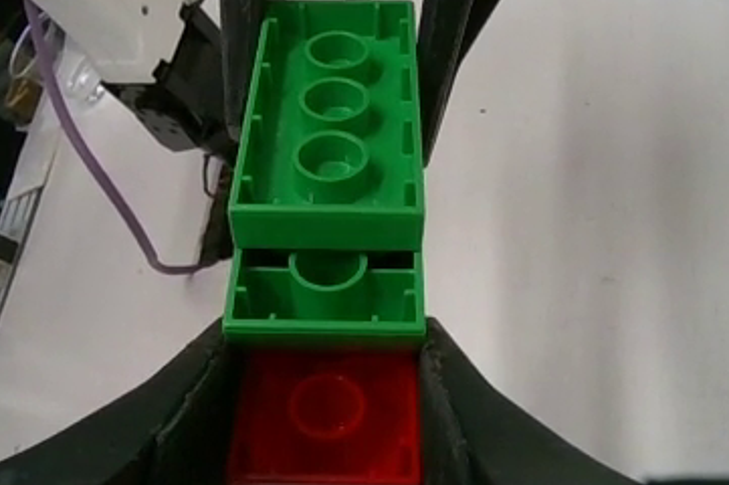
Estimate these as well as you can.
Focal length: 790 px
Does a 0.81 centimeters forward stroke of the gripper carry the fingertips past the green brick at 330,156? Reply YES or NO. NO
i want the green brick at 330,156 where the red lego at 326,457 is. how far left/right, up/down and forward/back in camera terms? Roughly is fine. left by 0 centimeters, down by 5 centimeters, back by 1 centimeter
